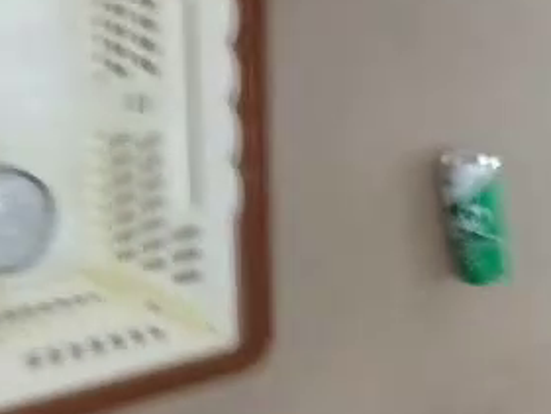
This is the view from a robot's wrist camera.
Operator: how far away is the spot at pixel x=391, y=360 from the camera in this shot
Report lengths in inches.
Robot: 27 in from the camera.
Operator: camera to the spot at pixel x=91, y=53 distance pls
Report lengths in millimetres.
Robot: I'd say 443 mm.
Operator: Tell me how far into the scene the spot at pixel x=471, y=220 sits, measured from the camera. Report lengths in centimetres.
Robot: That's 68 cm.
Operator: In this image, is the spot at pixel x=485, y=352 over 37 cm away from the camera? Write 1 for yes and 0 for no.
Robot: 1
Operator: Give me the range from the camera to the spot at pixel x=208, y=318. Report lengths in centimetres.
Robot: Maybe 34 cm.
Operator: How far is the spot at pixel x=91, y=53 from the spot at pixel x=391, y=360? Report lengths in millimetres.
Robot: Around 422 mm.
